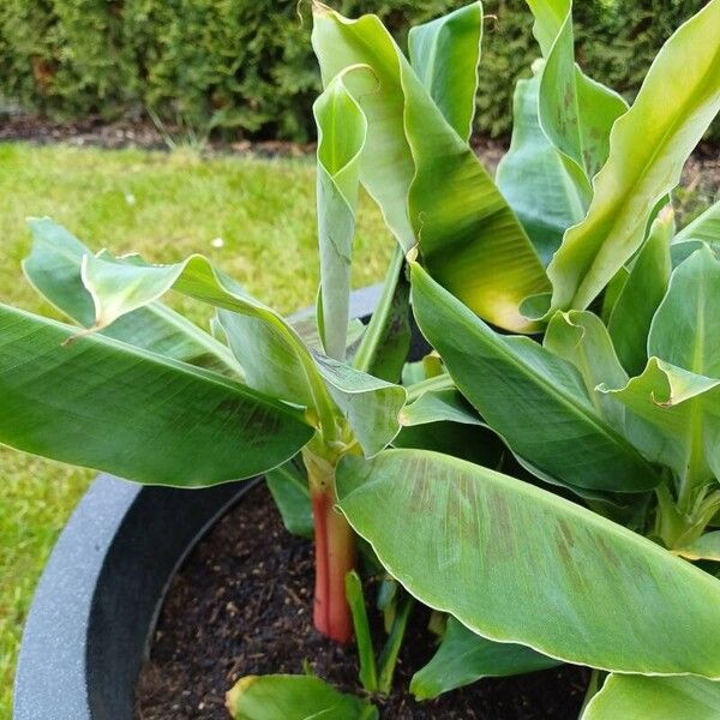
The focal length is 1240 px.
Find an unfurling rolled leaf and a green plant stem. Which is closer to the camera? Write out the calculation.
Unfurling rolled leaf: at (337, 204), depth ≈ 90.0 cm
Green plant stem: at (379, 316), depth ≈ 110.7 cm
Comparison: 90.0 < 110.7
Closer: unfurling rolled leaf
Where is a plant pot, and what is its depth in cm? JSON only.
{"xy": [118, 588], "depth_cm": 116.6}
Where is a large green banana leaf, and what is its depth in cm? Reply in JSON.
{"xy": [256, 345], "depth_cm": 97.4}
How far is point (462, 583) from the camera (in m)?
0.886
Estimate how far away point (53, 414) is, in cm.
92.4
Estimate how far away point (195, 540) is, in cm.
134.0
